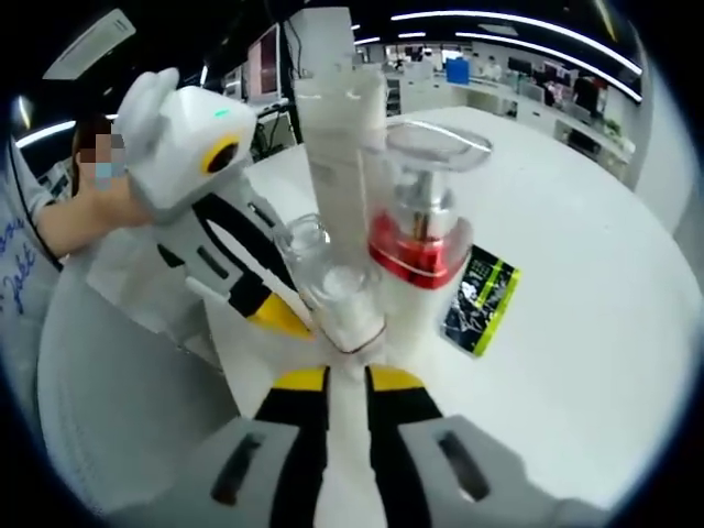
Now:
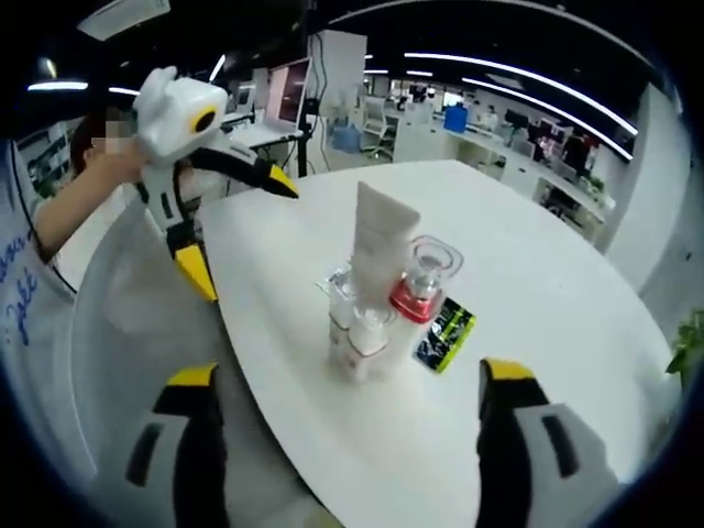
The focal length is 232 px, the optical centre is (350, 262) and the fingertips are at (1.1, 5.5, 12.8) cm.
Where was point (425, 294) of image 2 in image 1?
[431, 227]
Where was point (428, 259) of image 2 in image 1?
[419, 153]
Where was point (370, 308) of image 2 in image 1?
[331, 269]
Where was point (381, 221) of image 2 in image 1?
[330, 116]
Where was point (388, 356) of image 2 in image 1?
[392, 345]
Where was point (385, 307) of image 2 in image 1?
[359, 263]
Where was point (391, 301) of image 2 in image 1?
[370, 252]
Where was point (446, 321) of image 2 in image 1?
[481, 281]
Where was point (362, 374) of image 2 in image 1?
[358, 377]
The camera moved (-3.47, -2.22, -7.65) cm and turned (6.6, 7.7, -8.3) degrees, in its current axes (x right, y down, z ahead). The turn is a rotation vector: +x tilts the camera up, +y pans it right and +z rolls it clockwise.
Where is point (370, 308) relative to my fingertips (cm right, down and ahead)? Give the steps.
Match in image 1: (331, 269)
Lens distortion: small
With the camera's turn undone = (331, 269) rotated by (-6.6, -7.7, 8.3) degrees = (296, 291)
Disparity in x = 296 - 370 = -74 px
Pixels from centre = 296 - 350 = -54 px
Depth = (focal length × move right - pixels from centre × move ahead) / disparity = (232 × (-3.47) - (-54) × (-7.65)) / (-74) = (-805.04 - 413.1) / (-74) = -1218.14 / (-74) = 16.5 cm
Right of the camera = (x - centre x) × depth / focal length = (370 - 350) × 16.5 / 232 = 1.4 cm
Down from the camera = (y - centre y) × depth / focal length = (308 - 262) × 16.5 / 232 = 3.3 cm
From the fingertips = (right, down, depth) - fingertips = (1.4, 3.3, 16.5) - (1.1, 5.5, 12.8) = (0.3, -2.2, 3.7) cm
Is that point where the fingertips would close? no
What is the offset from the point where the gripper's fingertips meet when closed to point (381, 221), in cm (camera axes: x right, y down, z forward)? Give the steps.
Match in image 1: (330, 116)
Lens distortion: too large to triangulate
Depth ≈ 16.6 cm
Right of the camera = (x - centre x) × depth / focal length = (381 - 350) × 16.6 / 232 = 2.2 cm
Down from the camera = (y - centre y) × depth / focal length = (221 - 262) × 16.6 / 232 = -2.9 cm
From the fingertips = (right, down, depth) - fingertips = (2.2, -2.9, 16.6) - (1.1, 5.5, 12.8) = (1.1, -8.4, 3.8) cm
Is that point where the fingertips would close? no
